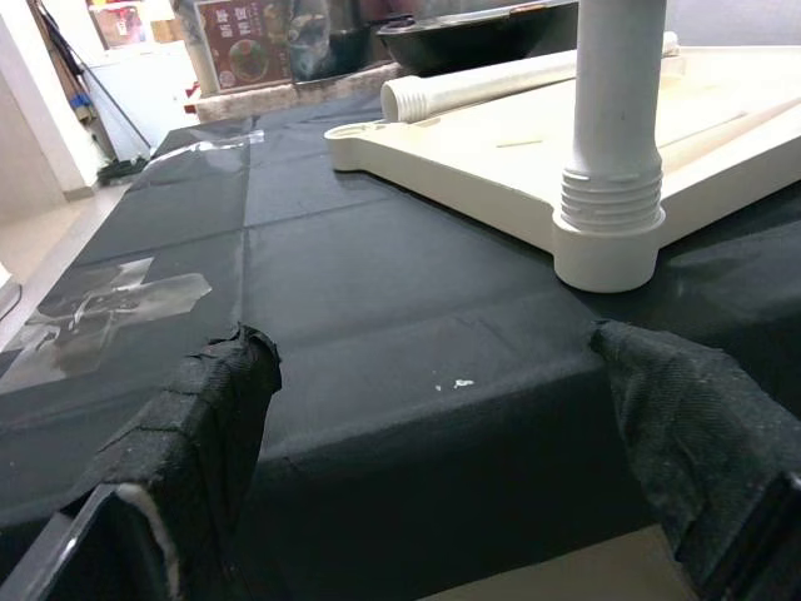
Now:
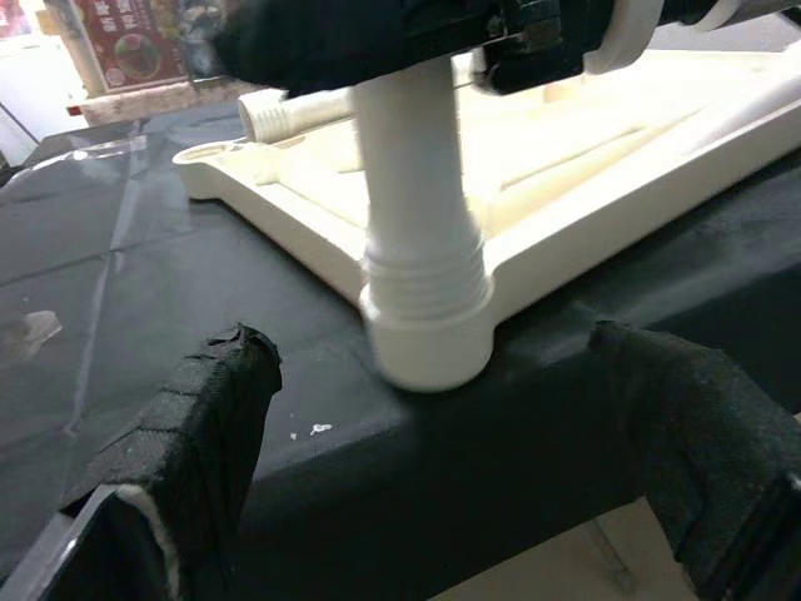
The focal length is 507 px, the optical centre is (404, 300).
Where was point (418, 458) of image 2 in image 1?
[558, 417]
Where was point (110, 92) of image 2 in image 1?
[222, 92]
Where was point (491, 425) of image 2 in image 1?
hidden
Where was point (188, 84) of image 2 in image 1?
[291, 86]
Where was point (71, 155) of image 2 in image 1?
[198, 146]
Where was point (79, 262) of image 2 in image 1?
[218, 235]
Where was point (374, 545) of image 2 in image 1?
[509, 495]
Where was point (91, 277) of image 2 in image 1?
[231, 248]
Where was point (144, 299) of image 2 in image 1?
[282, 269]
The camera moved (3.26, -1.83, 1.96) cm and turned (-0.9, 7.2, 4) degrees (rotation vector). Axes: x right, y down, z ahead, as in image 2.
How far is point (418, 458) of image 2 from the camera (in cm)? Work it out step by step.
In image 1: (558, 417)
Lens distortion: small
Without the rotation = (558, 417) rotated by (0.9, -7.2, -4) degrees = (497, 397)
Parallax in x = 497 - 418 = 79 px
Pixels from centre = 497 - 404 = 93 px
Depth = (focal length × move right - pixels from centre × move ahead) / parallax = (507 × 3.26 - 93 × 1.96) / 79 = (1652.82 - 182.28) / 79 = 1470.54 / 79 = 18.6 cm
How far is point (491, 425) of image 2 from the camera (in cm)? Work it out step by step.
In image 1: hidden, so can't triangulate
Depth ≈ 18.9 cm
